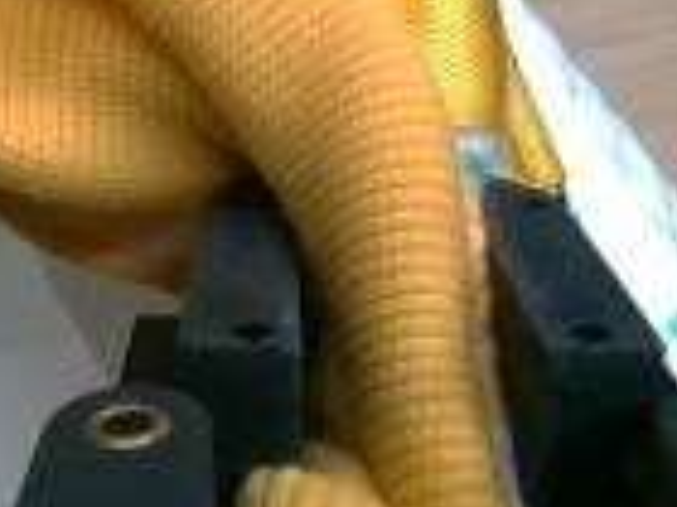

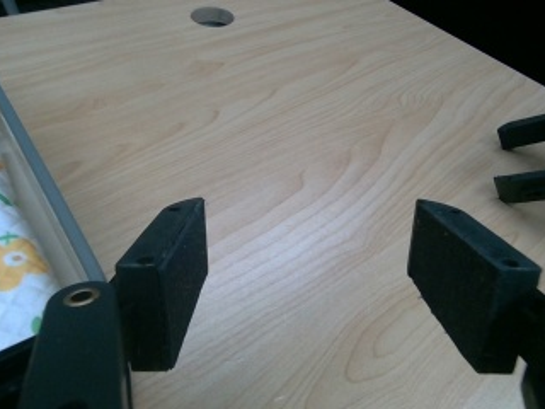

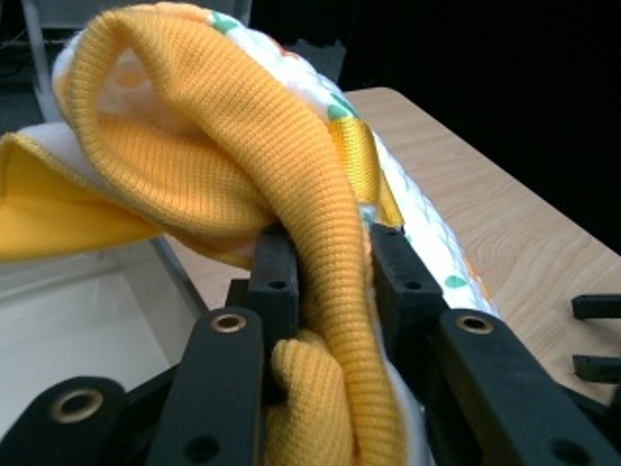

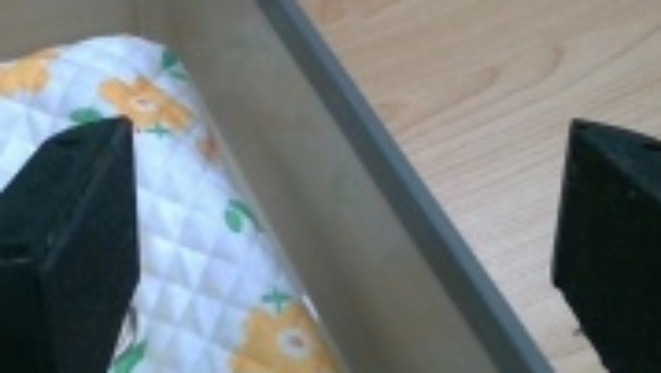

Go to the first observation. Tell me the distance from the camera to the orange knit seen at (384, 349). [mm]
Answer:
Approximately 88 mm.
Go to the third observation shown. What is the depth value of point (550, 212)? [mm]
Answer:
Approximately 527 mm.
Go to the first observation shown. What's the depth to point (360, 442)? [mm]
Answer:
Approximately 88 mm.
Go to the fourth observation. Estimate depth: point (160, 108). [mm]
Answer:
Approximately 249 mm.
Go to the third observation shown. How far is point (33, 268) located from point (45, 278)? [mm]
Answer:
Approximately 10 mm.
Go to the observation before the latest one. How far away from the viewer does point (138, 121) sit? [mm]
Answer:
Approximately 97 mm.
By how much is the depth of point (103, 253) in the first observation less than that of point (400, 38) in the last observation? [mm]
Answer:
216 mm.
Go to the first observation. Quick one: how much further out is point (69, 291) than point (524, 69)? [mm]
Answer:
Approximately 183 mm.
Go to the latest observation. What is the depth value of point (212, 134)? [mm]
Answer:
Approximately 264 mm.
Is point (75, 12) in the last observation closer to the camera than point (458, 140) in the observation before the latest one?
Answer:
Yes.
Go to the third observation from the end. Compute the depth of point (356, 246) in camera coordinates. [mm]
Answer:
Approximately 246 mm.
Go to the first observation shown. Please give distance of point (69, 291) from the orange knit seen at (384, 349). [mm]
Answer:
Approximately 229 mm.
